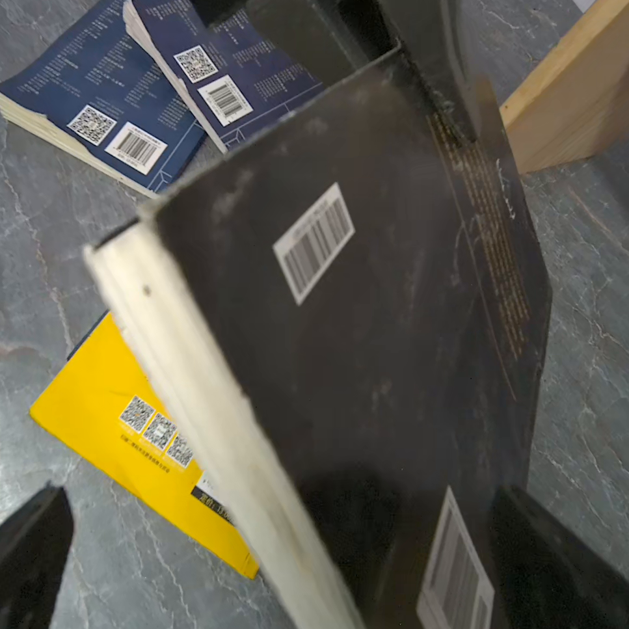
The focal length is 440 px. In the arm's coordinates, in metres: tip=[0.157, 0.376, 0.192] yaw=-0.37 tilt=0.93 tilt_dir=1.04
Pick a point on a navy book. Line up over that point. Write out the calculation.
Navy book: pixel (95, 99)
Spot straight below the gripper: (272, 513)
Error right in the picture: about -0.098 m
Error up in the picture: about 0.248 m
Picture right, in the arm's axes = (cos(yaw), sin(yaw)) = (cos(-0.37), sin(-0.37)) = (0.932, -0.362)
Picture up, in the arm's axes = (-sin(yaw), cos(yaw)) = (0.362, 0.932)
Move = error right * picture right + error up * picture up = -0.098 * (0.932, -0.362) + 0.248 * (0.362, 0.932) = (-0.002, 0.267) m
Goal = tip + move = (0.157, 0.376) + (-0.002, 0.267) = (0.155, 0.643) m
Length of the move = sqrt((-0.002)^2 + 0.267^2) = 0.267 m
Lined up to begin with (within 0.02 m)? 0.267 >= 0.02, so no
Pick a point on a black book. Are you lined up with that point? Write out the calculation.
Black book: pixel (324, 291)
Spot straight below the gripper: (272, 513)
Error right in the picture: about 0.002 m
Error up in the picture: about 0.034 m
Picture right, in the arm's axes = (cos(yaw), sin(yaw)) = (cos(-0.37), sin(-0.37)) = (0.932, -0.362)
Picture up, in the arm's axes = (-sin(yaw), cos(yaw)) = (0.362, 0.932)
Move = error right * picture right + error up * picture up = 0.002 * (0.932, -0.362) + 0.034 * (0.362, 0.932) = (0.014, 0.031) m
Goal = tip + move = (0.157, 0.376) + (0.014, 0.031) = (0.171, 0.407) m
Length of the move = sqrt(0.014^2 + 0.031^2) = 0.034 m
Lined up (within 0.02 m)? 0.034 >= 0.02, so no
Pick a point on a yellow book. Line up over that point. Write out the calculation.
Yellow book: pixel (99, 408)
Spot straight below the gripper: (272, 513)
Error right in the picture: about -0.060 m
Error up in the picture: about 0.040 m
Picture right, in the arm's axes = (cos(yaw), sin(yaw)) = (cos(-0.37), sin(-0.37)) = (0.932, -0.362)
Picture up, in the arm's axes = (-sin(yaw), cos(yaw)) = (0.362, 0.932)
Move = error right * picture right + error up * picture up = -0.060 * (0.932, -0.362) + 0.040 * (0.362, 0.932) = (-0.041, 0.059) m
Goal = tip + move = (0.157, 0.376) + (-0.041, 0.059) = (0.116, 0.435) m
Length of the move = sqrt((-0.041)^2 + 0.059^2) = 0.072 m
Lined up to begin with (within 0.02 m)? 0.072 >= 0.02, so no
